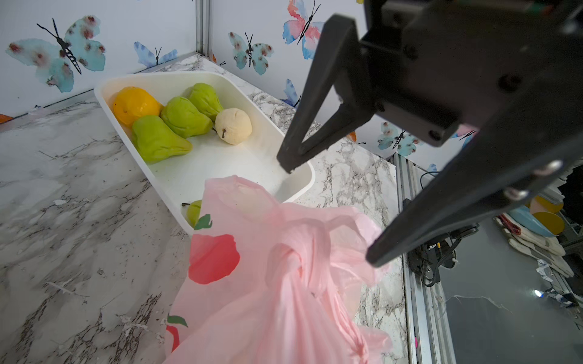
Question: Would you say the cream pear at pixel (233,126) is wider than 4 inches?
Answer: no

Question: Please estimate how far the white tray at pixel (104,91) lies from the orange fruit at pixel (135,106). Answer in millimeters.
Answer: around 46 millimeters

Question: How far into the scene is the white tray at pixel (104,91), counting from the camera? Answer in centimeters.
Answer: around 33.2 centimeters

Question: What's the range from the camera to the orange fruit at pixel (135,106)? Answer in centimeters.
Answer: around 34.2 centimeters

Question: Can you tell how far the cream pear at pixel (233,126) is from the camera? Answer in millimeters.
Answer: around 404 millimeters

